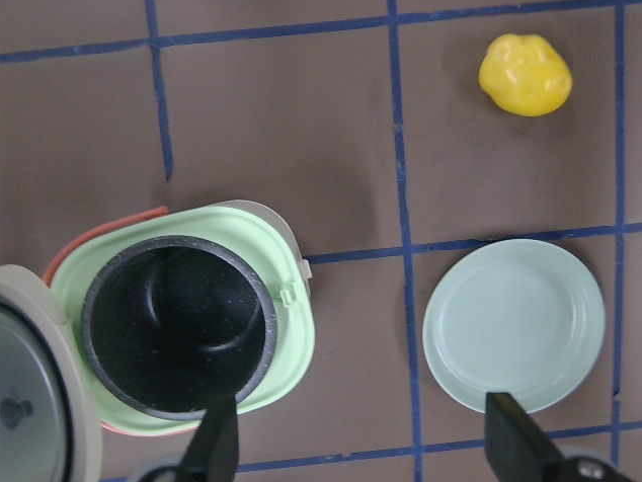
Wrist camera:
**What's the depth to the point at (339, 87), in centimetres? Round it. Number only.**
48

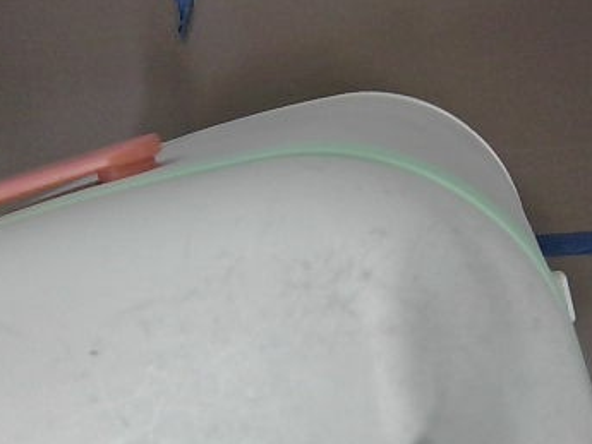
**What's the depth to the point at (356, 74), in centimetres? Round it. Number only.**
32

